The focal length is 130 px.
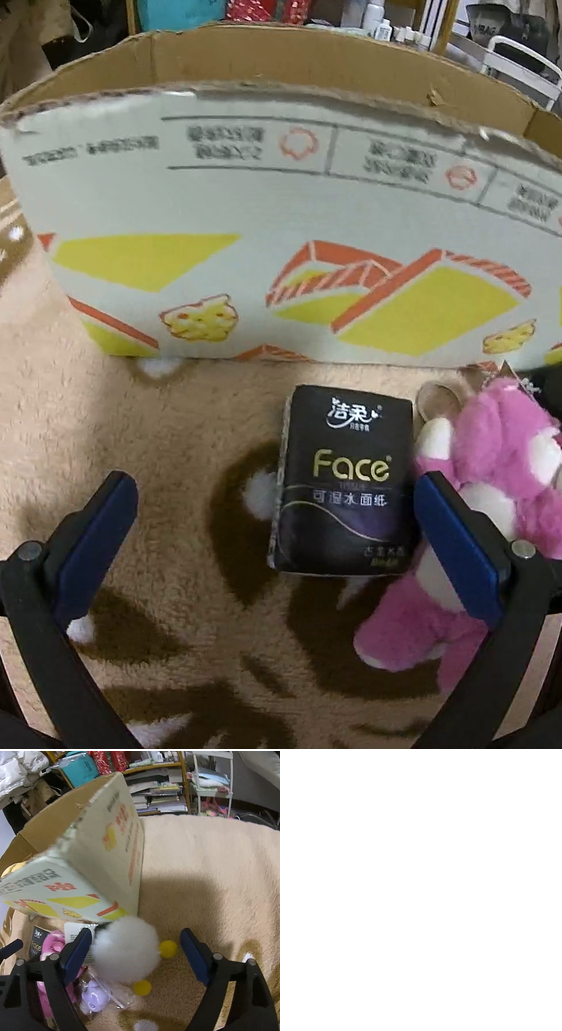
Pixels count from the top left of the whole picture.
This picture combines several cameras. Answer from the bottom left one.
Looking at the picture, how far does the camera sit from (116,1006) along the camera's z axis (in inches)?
3.94

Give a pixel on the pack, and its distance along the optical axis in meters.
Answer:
[37,943], 0.135 meters

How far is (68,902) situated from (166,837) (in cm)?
16.4

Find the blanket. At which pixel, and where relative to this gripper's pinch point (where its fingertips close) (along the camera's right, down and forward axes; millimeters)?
(223, 880), offset (101, -52, 6)

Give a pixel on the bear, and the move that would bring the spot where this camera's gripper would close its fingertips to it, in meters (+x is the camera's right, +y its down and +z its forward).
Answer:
(53,944), offset (-0.082, 0.013, -0.027)

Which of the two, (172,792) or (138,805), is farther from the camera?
(138,805)

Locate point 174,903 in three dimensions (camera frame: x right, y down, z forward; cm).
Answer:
(3.7, 1.3, 13.9)

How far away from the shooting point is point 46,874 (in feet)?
0.195

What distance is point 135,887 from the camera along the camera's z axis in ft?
0.447

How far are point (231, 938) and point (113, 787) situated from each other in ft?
0.588

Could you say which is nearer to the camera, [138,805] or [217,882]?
[217,882]

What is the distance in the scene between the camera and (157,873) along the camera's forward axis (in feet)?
0.532

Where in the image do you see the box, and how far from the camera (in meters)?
[85, 863], 0.062 meters

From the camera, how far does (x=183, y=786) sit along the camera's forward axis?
0.593m

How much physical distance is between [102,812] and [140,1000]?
165mm

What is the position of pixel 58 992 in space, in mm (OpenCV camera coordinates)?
(-38, 48, 40)

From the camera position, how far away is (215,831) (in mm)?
173

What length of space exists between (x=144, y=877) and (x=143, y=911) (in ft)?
0.150

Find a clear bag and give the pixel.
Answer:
(94, 999)

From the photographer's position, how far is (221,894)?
12.8cm

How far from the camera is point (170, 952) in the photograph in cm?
10.3
